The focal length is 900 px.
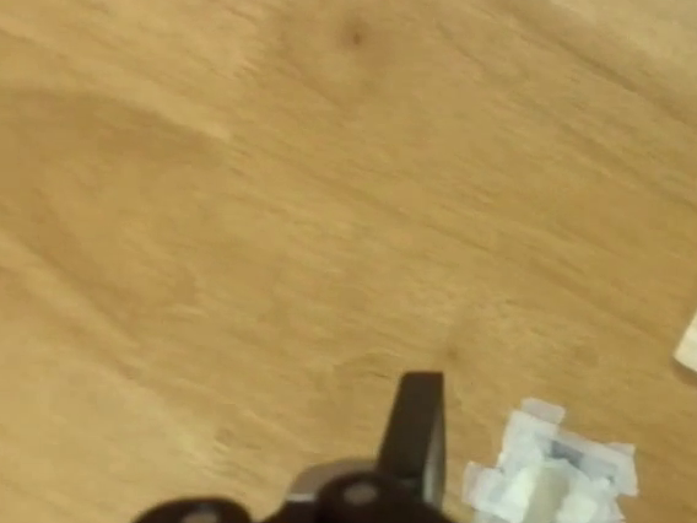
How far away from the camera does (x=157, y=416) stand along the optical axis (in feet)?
0.93

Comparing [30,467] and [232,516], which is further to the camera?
[30,467]

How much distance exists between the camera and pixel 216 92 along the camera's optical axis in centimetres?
27.2

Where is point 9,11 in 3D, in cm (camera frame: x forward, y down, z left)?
(28.6, -7.2, 9.5)

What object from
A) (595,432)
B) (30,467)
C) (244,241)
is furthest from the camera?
(30,467)

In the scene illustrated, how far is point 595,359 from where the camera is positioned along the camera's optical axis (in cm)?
24.7

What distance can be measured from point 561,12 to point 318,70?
0.230 ft

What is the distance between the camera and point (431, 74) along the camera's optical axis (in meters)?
0.26

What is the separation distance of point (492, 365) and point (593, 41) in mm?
95

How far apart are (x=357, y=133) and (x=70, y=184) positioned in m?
0.09

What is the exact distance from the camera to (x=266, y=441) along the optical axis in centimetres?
27.4

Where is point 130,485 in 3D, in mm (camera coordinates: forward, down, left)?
(286, 68, 64)

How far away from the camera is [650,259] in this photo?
9.50 inches

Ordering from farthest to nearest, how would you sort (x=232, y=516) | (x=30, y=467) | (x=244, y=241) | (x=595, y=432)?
(x=30, y=467) → (x=244, y=241) → (x=595, y=432) → (x=232, y=516)

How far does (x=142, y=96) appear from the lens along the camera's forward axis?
0.910 feet

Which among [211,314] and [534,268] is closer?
[534,268]

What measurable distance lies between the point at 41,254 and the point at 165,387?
5.4 cm

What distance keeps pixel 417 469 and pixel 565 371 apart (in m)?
0.14

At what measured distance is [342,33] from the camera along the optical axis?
261mm

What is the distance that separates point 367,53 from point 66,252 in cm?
10.7

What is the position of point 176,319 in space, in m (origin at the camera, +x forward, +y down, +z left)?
(0.279, 0.017, 0.049)

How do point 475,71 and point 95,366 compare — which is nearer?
point 475,71

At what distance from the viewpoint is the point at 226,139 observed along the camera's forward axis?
0.27 m
